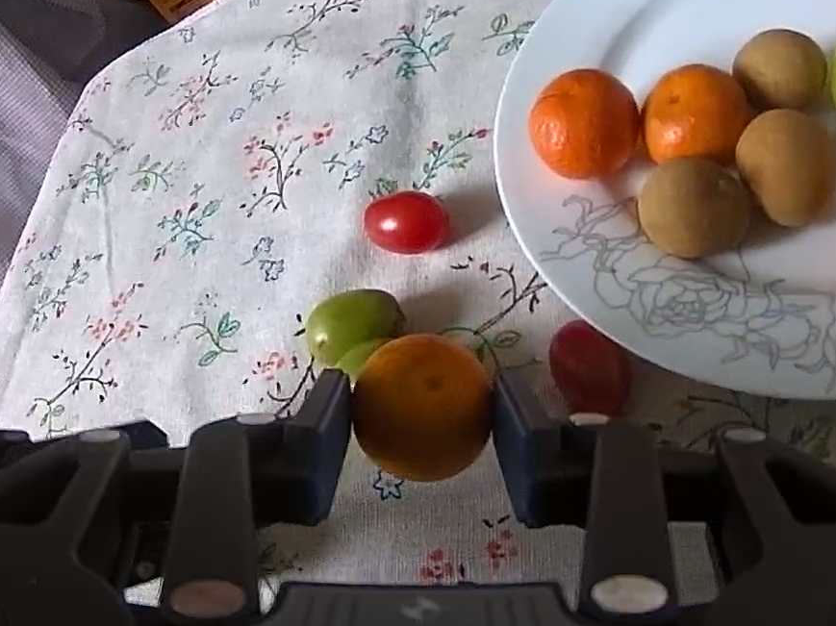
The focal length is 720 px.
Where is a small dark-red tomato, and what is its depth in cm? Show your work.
Location: (408, 221)
Edges: (402, 191), (410, 254)
Apparent size = √((410 − 402)² + (254 − 191)²) = 64 px
Real size ≈ 2.1 cm
Depth = focal length × real size / apparent size = 720 × 2.1 / 64 = 23.6 cm
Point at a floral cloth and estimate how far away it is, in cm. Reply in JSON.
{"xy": [221, 161], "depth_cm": 33.2}
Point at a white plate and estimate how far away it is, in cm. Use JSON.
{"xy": [803, 313], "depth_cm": 15.7}
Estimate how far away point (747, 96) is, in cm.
19.0
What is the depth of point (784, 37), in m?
0.184
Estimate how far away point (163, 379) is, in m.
0.263
